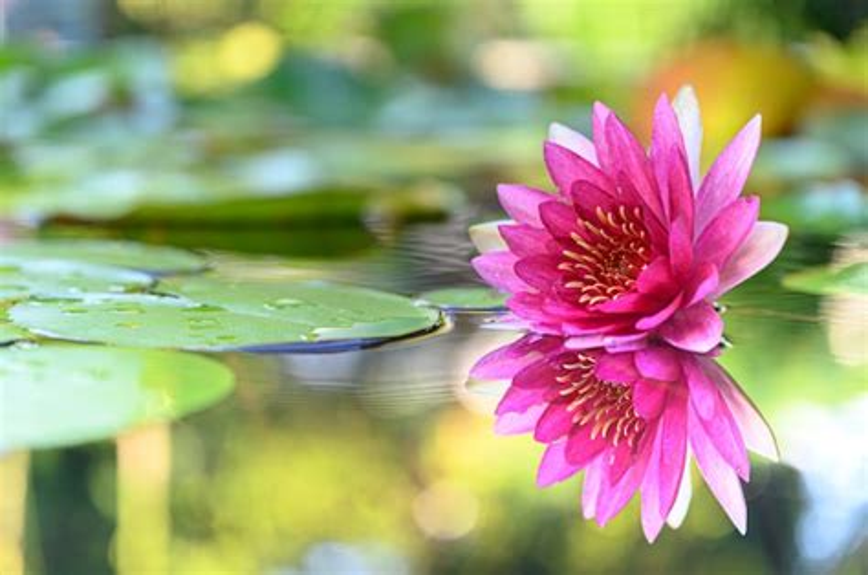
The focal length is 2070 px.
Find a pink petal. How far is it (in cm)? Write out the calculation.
Pixel: (667, 152)
Edges: (663, 94), (672, 218)
Size in pixels = sqrt((672 - 663)^2 + (218 - 94)^2) = 124 px
Real size ≈ 4.6 cm
Depth = focal length * real size / size in pixels = 2070 * 4.6 / 124 = 76.8 cm
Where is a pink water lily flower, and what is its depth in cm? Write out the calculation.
Pixel: (632, 235)
Edges: (489, 282), (757, 198)
Size in pixels = sqrt((757 - 489)^2 + (282 - 198)^2) = 281 px
Real size ≈ 10.4 cm
Depth = focal length * real size / size in pixels = 2070 * 10.4 / 281 = 76.6 cm
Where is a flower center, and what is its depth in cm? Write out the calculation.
Pixel: (607, 255)
Edges: (579, 303), (636, 207)
Size in pixels = sqrt((636 - 579)^2 + (303 - 207)^2) = 112 px
Real size ≈ 4.1 cm
Depth = focal length * real size / size in pixels = 2070 * 4.1 / 112 = 75.8 cm
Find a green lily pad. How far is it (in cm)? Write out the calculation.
Pixel: (233, 315)
Edges: (10, 315), (438, 315)
Size in pixels = 438 - 10 = 428 px
Real size ≈ 17.2 cm
Depth = focal length * real size / size in pixels = 2070 * 17.2 / 428 = 83.2 cm
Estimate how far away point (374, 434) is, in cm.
69.3
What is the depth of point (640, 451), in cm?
65.9
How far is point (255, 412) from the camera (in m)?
0.713
